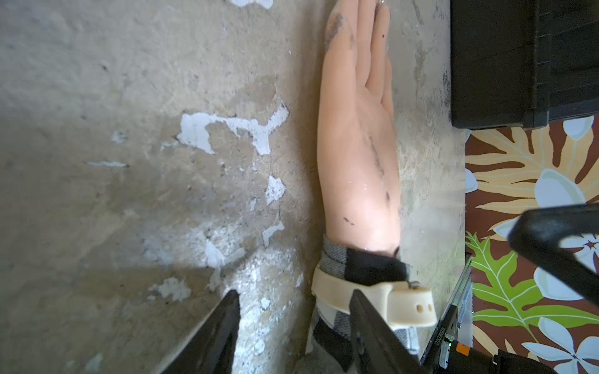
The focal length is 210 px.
Q1. does the spot at pixel (321, 342) exceed 2 inches in distance from the camera
(yes/no)
A1. yes

Q2. Which is farther away in this picture, the spot at pixel (424, 76) or the spot at pixel (492, 252)?
A2. the spot at pixel (492, 252)

Q3. How far is the spot at pixel (451, 162) from where the picture was taken? Use inches.
A3. 15.6 inches

Q4. Looking at this photo, what's the depth of the spot at pixel (231, 261)? Use inches.
A4. 4.1 inches

Q5. What depth would a depth sensor at the camera report for the spot at pixel (218, 151)? Use inches.
A5. 3.9 inches

Q6. What's the depth to the spot at pixel (437, 270)? Use inches.
A6. 13.9 inches

Q7. Kindly provide the distance between the spot at pixel (492, 252) and the spot at pixel (321, 342). Use inches.
A7. 25.3 inches

